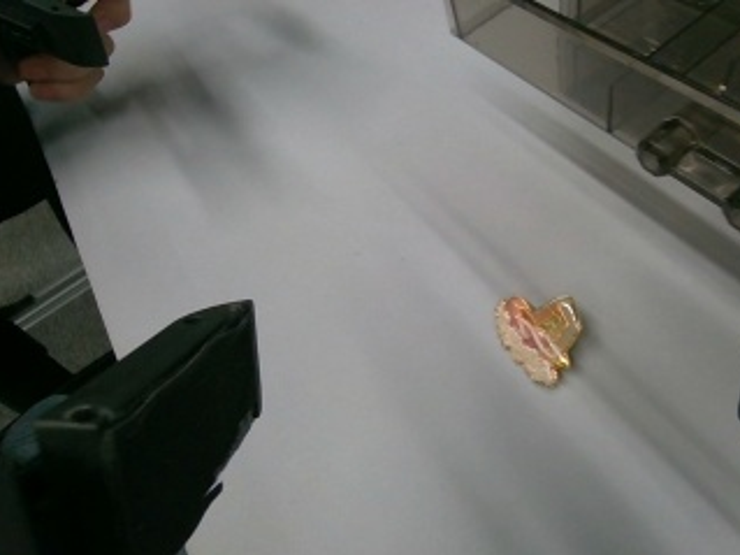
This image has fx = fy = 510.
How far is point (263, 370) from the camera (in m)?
0.215
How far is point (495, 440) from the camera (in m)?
0.180
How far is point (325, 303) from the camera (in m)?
0.225
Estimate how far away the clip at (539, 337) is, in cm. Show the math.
Physical size ≈ 2.9 cm
Endpoints: (539, 307), (539, 384)
Apparent size = 384 − 307 = 77 px
Distance from the camera = focal length × physical size / apparent size = 510 × 2.9 / 77 = 19.2 cm
